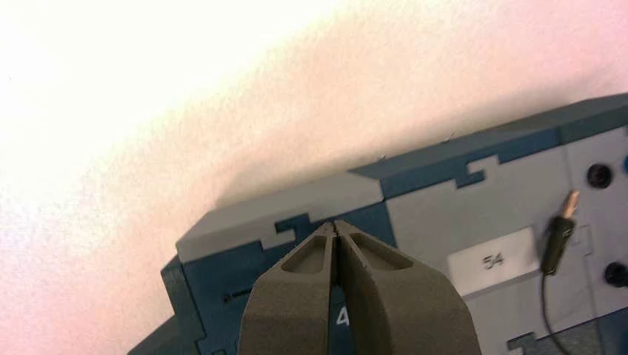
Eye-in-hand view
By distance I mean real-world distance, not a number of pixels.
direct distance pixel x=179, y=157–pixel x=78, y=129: 6.8 cm
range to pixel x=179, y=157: 22.5 cm
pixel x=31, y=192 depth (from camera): 21.4 cm
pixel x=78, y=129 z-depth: 21.5 cm
